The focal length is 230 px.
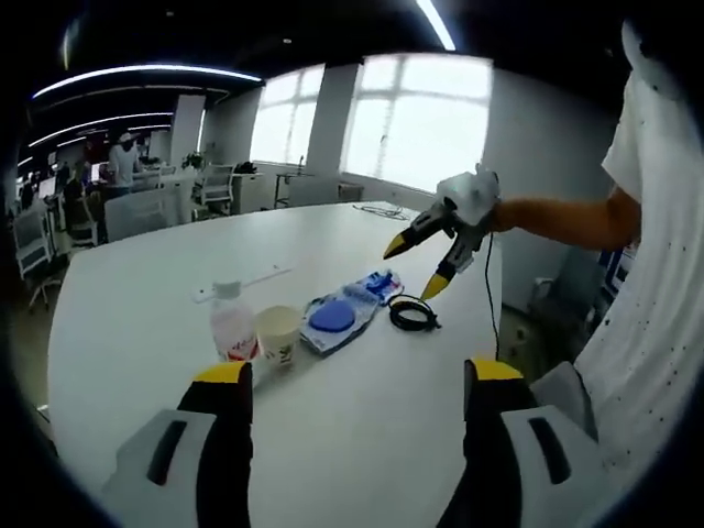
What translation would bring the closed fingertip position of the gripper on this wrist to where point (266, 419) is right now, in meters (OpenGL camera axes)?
(-0.118, -0.158, -0.111)

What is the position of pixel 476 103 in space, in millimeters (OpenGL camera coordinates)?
(1255, 1672, -1796)

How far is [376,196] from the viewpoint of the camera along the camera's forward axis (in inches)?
106.99

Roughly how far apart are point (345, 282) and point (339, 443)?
0.435 m

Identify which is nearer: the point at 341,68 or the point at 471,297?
the point at 471,297

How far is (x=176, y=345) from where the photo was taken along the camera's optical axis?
0.953 feet

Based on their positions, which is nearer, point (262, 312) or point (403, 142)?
point (262, 312)

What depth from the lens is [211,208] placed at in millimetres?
2822

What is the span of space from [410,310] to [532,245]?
6.948 feet

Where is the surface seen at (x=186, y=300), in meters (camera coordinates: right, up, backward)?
(-0.379, -0.086, -0.401)

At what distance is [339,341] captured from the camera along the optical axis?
401mm

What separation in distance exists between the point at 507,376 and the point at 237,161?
5452 millimetres

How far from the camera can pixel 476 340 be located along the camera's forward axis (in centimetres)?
46.2

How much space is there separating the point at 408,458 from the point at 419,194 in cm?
248.4

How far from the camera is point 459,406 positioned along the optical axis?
0.970ft

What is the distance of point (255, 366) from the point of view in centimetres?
31.3

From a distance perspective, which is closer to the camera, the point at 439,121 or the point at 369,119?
the point at 439,121

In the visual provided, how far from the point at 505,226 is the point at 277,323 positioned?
38.0 centimetres

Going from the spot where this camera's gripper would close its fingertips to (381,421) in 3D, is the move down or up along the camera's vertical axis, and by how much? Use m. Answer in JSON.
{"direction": "down", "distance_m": 0.173}

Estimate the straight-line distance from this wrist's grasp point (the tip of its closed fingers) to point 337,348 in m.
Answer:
0.290

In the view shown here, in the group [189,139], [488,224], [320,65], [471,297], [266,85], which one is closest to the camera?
[488,224]

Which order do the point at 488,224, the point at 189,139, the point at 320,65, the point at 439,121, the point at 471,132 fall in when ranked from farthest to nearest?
the point at 189,139 > the point at 320,65 > the point at 439,121 > the point at 471,132 > the point at 488,224

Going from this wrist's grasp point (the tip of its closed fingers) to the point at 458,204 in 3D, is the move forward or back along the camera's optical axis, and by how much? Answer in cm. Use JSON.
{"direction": "forward", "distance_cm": 14.5}

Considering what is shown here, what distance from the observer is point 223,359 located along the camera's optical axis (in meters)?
0.240

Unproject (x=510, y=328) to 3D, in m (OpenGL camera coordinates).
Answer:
(1.465, -0.641, -1.809)

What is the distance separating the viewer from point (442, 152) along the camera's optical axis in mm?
2184

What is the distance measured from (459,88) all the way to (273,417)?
2.913 metres
